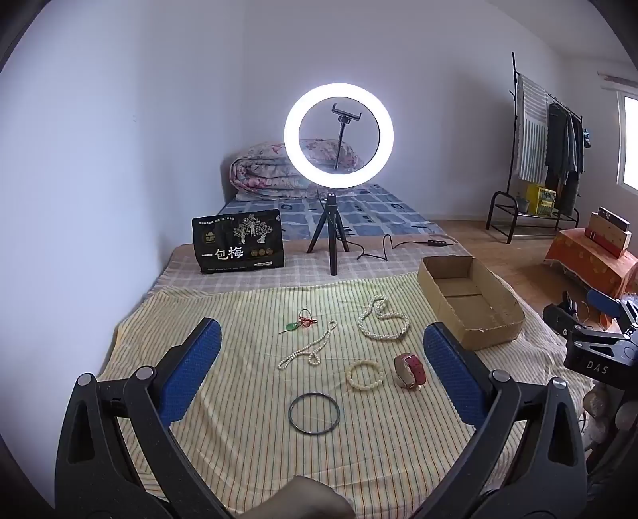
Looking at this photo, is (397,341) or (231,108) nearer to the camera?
(397,341)

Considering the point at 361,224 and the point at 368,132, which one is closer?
the point at 361,224

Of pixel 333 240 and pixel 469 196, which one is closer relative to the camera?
pixel 333 240

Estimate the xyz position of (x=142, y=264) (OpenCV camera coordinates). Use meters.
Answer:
(-0.450, 0.032, 0.507)

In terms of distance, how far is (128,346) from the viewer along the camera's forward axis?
0.342m

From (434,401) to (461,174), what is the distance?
211.4cm

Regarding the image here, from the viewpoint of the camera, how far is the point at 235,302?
501mm

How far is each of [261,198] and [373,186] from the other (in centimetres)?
82.2

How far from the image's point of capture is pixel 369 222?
101.6cm

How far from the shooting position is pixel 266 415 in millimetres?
281

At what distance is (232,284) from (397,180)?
66.03 inches

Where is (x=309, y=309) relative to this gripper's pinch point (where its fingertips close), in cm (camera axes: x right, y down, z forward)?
(-2.2, 8.2, 36.3)

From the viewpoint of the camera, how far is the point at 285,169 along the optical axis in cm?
127.4

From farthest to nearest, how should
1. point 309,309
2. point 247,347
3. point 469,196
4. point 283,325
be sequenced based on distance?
point 469,196
point 309,309
point 283,325
point 247,347

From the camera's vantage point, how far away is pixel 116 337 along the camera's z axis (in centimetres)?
36.0

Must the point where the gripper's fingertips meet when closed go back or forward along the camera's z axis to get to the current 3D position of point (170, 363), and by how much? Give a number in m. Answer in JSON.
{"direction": "back", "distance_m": 0.060}

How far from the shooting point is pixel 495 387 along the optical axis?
2.18 inches

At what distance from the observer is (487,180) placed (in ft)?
6.182

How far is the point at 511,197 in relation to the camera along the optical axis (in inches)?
59.52

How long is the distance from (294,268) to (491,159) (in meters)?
2.235

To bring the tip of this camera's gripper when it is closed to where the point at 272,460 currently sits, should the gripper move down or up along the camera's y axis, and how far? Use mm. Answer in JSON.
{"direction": "down", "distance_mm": 225}

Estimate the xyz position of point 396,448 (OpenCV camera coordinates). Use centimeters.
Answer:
(9.9, 25.3, 23.0)

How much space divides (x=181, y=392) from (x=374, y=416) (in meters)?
0.303

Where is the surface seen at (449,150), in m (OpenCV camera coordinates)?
(1.100, -0.863, 1.754)

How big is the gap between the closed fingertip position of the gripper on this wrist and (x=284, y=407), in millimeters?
254

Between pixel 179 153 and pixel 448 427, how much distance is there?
98.9 cm

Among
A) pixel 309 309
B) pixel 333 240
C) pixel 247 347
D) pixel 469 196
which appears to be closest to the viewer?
pixel 247 347
